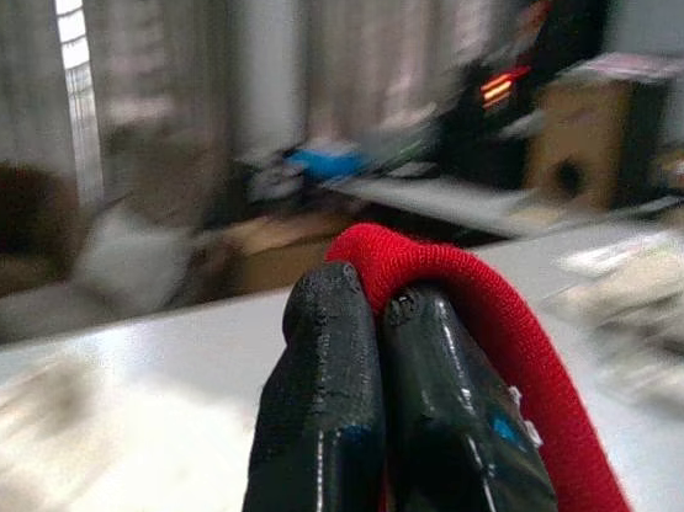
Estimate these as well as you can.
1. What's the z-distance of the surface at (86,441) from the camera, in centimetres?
35.0cm.
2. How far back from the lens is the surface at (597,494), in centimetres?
8.3cm.
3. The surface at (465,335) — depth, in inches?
2.9in.
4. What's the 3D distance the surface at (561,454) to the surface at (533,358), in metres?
0.017m.
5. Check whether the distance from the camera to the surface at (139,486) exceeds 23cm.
Yes.
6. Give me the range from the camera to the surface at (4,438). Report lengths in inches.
13.5in.
